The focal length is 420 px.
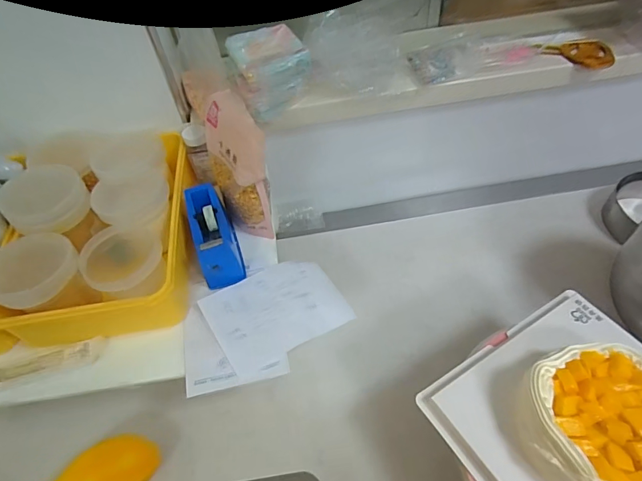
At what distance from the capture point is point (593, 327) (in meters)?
0.525

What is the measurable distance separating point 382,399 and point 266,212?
1.145ft

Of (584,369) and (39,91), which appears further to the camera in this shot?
(39,91)

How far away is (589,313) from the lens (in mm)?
543

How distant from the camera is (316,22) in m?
0.653

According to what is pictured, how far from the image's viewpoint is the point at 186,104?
2.233ft

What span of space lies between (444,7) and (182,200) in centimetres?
61.0

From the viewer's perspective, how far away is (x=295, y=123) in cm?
69.7

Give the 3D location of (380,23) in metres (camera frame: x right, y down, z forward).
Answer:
(0.097, -0.352, 0.671)

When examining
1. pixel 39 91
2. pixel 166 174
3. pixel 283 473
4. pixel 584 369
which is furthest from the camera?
pixel 39 91

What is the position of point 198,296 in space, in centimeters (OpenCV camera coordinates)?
(-17.5, 8.0, 59.1)

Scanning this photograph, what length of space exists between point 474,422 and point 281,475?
0.946ft

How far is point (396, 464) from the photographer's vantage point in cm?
60.4

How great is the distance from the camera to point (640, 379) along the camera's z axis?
1.446 feet

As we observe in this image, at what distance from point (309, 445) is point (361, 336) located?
193 millimetres

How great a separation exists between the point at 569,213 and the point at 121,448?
2.950 feet

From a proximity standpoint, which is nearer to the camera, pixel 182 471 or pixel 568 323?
pixel 568 323

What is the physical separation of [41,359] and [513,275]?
768mm

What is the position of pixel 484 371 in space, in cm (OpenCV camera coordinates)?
(19.6, 15.8, 50.0)

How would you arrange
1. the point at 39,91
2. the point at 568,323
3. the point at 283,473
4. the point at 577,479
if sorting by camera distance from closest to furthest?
the point at 577,479 < the point at 568,323 < the point at 283,473 < the point at 39,91

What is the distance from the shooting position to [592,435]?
1.328 ft

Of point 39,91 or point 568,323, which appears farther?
point 39,91

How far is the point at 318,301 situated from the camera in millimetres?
587
